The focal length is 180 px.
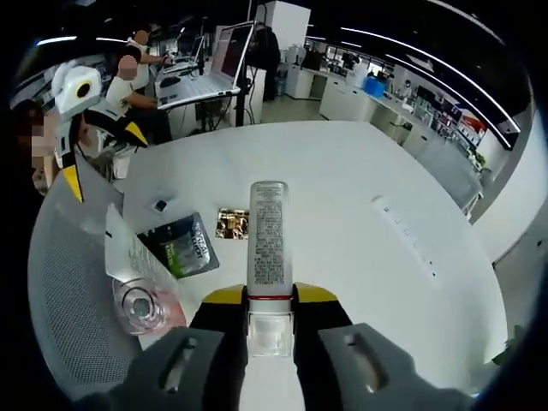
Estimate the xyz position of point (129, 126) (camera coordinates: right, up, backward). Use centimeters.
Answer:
(-21.1, 11.5, -18.4)

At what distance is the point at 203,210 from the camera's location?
33.2cm

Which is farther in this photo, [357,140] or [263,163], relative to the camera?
[357,140]

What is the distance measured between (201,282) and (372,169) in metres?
0.573

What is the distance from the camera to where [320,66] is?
102.13 inches

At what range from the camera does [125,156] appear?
1.822 ft

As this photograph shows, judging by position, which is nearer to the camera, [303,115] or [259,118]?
[259,118]

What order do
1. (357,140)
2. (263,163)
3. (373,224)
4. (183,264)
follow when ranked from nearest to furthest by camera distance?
(183,264), (373,224), (263,163), (357,140)

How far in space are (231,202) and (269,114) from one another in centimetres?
249.2

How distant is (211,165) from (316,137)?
14.97 inches

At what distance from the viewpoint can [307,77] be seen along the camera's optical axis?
2.851 m

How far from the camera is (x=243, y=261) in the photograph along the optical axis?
0.279 metres

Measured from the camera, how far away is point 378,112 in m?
2.263

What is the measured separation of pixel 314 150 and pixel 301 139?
0.070 metres

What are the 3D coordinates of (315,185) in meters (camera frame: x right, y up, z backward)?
(0.102, 0.046, -0.425)

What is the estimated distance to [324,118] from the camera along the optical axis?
268.9 cm

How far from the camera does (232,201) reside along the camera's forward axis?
35.6 cm

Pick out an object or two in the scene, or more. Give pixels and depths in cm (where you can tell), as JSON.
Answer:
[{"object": "tube", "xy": [130, 250]}, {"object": "white table", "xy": [360, 205], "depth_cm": 40.3}, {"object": "clear bottle", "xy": [268, 235]}, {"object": "grey mesh chair", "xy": [68, 326]}]
